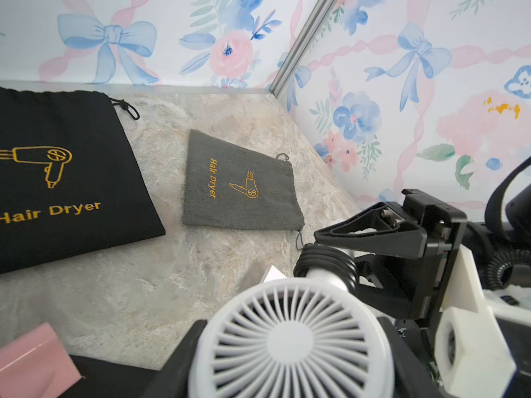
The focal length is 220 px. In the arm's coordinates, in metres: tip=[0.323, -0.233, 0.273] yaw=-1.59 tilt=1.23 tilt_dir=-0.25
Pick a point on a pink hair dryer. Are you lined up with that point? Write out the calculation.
Pink hair dryer: pixel (29, 358)
Going straight down, the gripper lands at: (291, 328)
Gap right in the image ≈ -0.119 m
Gap up in the image ≈ 0.003 m
Image right, in the arm's axes = (cos(yaw), sin(yaw)) = (cos(-1.59), sin(-1.59)) = (-0.019, -1.000)
Image up, in the arm's axes = (-sin(yaw), cos(yaw)) = (1.000, -0.019)
Move = gap right · image right + gap up · image up = -0.119 · (-0.019, -1.000) + 0.003 · (1.000, -0.019) = (0.005, 0.119) m
New position = tip + move = (0.323, -0.233) + (0.005, 0.119) = (0.328, -0.114) m
Length of the move = √(0.005² + 0.119²) = 0.119 m
Lined up (within 0.02 m)? 0.119 ≥ 0.02, so no
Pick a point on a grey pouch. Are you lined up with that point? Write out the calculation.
Grey pouch: pixel (239, 186)
Going straight down, the gripper lands at: (291, 328)
Gap right in the image ≈ 0.036 m (as if seen from straight overhead; perspective puts the point's pixel left of the landing spot)
Gap up in the image ≈ 0.305 m
Image right, in the arm's axes = (cos(yaw), sin(yaw)) = (cos(-1.59), sin(-1.59)) = (-0.019, -1.000)
Image up, in the arm's axes = (-sin(yaw), cos(yaw)) = (1.000, -0.019)
Move = gap right · image right + gap up · image up = 0.036 · (-0.019, -1.000) + 0.305 · (1.000, -0.019) = (0.304, -0.042) m
New position = tip + move = (0.323, -0.233) + (0.304, -0.042) = (0.627, -0.275) m
Length of the move = √(0.304² + (-0.042)²) = 0.307 m
Lined up (within 0.02 m)? 0.307 ≥ 0.02, so no
